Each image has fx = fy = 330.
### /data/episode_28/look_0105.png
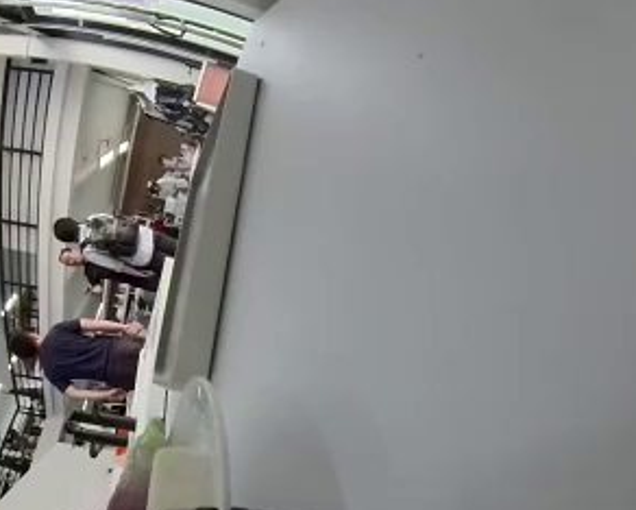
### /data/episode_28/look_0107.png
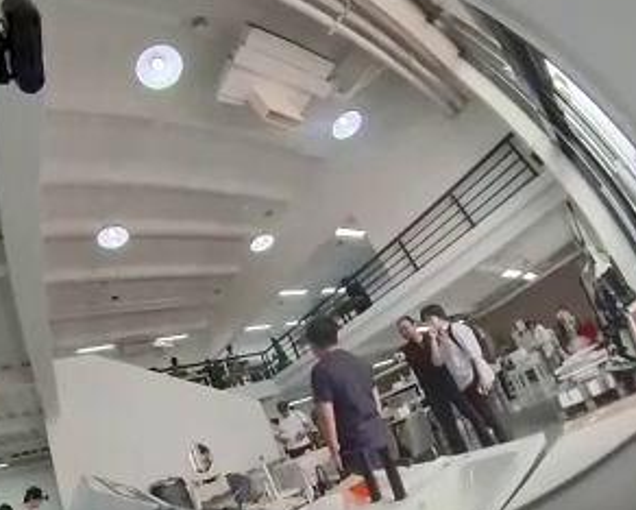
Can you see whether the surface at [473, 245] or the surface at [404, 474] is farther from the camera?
The surface at [473, 245].

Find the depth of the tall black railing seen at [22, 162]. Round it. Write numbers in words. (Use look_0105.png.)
Three hundred thirty-one centimetres.

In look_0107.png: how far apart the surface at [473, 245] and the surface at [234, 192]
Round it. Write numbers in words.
Three hundred thirty-eight centimetres.

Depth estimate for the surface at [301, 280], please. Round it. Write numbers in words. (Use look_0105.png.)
Seventeen centimetres.

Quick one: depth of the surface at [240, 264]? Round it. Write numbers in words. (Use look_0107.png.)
Six hundred thirty-two centimetres.

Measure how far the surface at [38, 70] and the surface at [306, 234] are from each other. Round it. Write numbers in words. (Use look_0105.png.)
Four hundred ninety-three centimetres.

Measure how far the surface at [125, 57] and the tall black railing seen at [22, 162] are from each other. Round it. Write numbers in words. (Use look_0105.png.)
Two hundred six centimetres.

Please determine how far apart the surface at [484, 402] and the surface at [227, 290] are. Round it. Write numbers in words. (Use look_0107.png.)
Five hundred fifteen centimetres.

